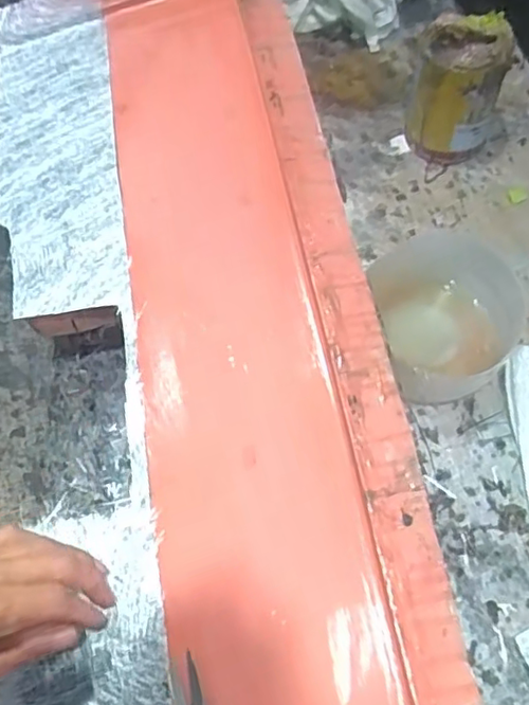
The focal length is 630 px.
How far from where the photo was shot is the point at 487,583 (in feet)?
1.864

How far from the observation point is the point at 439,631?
41.2cm

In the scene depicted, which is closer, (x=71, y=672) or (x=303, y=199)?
(x=71, y=672)

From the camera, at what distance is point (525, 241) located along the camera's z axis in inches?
29.34

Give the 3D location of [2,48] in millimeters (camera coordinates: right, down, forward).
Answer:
(-268, -311, 654)

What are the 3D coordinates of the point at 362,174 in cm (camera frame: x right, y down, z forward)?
(12.3, -22.4, 79.3)

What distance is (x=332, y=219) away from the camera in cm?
54.4

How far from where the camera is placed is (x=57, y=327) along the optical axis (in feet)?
1.807

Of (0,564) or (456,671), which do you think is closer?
(0,564)

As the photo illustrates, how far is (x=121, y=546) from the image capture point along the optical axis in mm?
441

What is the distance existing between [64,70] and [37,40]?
52mm

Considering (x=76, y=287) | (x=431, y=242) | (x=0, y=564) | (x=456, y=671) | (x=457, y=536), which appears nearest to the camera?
(x=0, y=564)

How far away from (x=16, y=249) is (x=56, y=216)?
0.153 ft

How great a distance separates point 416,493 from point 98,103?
468 millimetres

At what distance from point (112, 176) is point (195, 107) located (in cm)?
10.6

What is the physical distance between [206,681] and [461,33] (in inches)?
28.45

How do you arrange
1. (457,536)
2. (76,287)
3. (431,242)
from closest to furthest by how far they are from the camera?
(76,287) < (457,536) < (431,242)

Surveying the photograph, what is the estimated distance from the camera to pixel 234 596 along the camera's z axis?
0.436 m

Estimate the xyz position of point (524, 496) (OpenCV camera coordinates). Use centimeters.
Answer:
(25.2, 14.0, 60.7)

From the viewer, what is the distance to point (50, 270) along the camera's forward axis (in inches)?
21.10

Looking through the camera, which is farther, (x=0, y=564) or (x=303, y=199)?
(x=303, y=199)

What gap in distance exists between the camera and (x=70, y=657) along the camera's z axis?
415mm

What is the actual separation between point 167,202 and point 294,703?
406 mm
